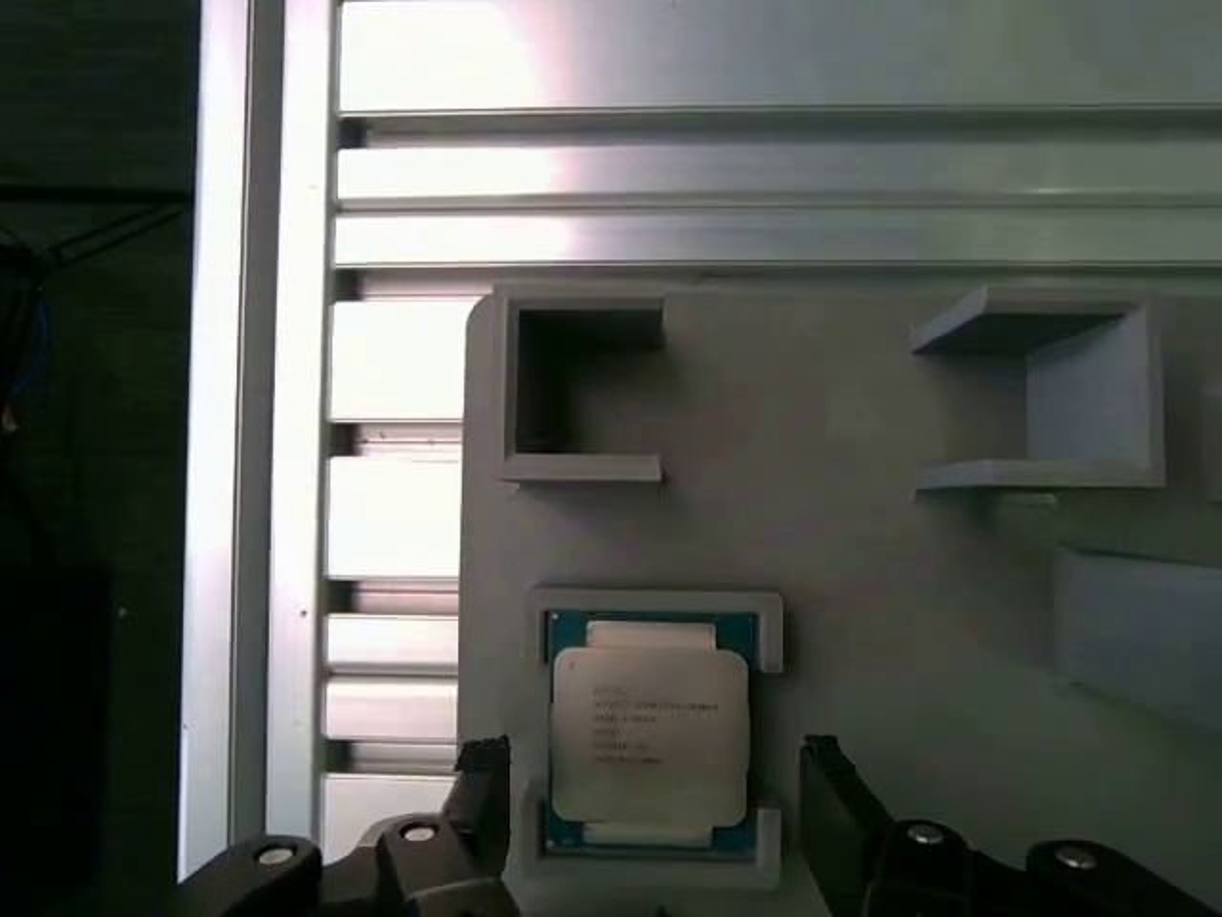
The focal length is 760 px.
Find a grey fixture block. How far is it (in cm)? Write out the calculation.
Position in the image: (1083, 344)
Edges: (1035, 290), (1039, 488)
Apparent span = sqrt((1039 - 1035)**2 + (488 - 290)**2) = 198 px
True span ~ 3.8 cm
Depth = focal length * true span / apparent span = 760 * 3.8 / 198 = 14.6 cm
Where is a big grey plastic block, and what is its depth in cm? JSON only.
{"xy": [562, 335], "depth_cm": 16.8}
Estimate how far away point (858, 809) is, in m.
0.120
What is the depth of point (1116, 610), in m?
0.158
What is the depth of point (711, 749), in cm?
16.4
